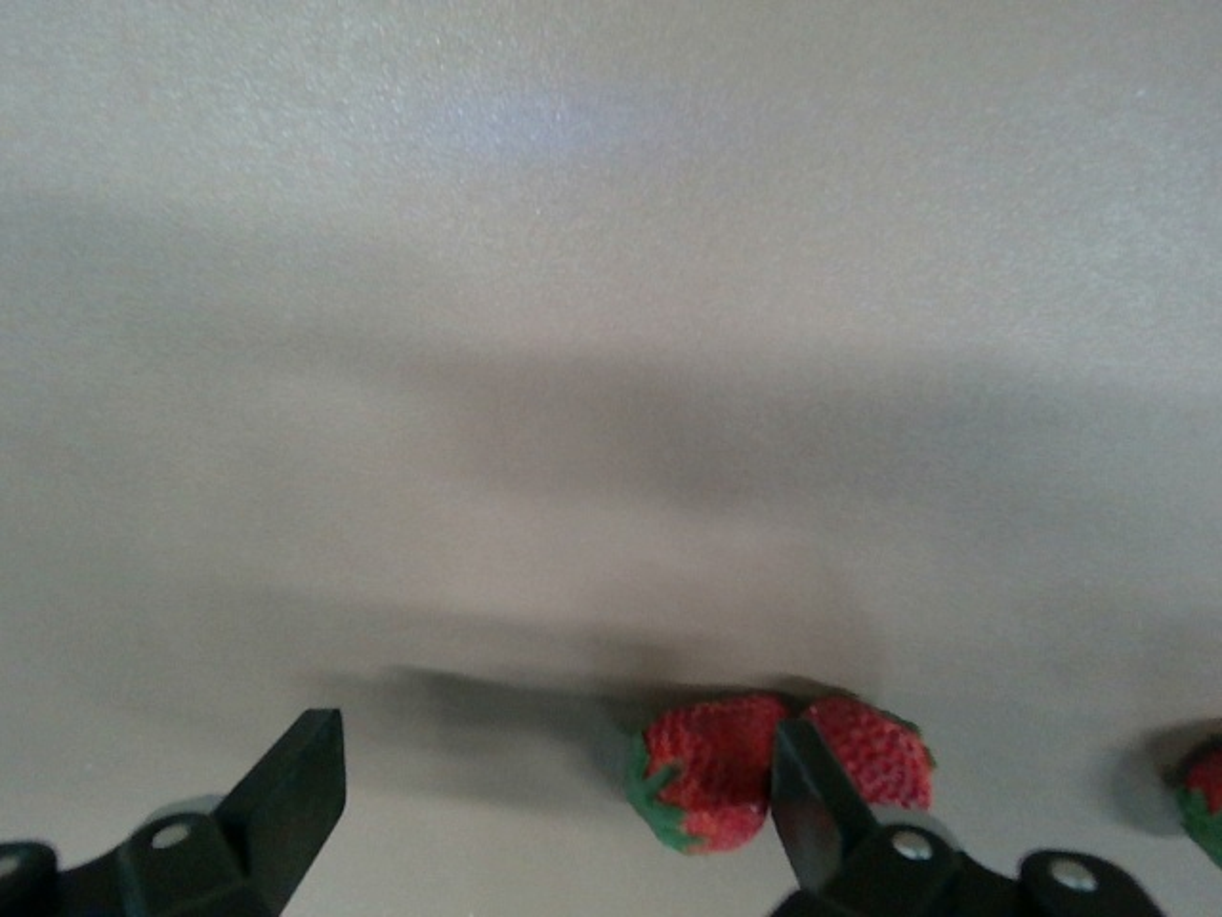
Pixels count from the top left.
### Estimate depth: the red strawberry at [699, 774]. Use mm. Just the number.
158

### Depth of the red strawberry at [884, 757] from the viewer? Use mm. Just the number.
159

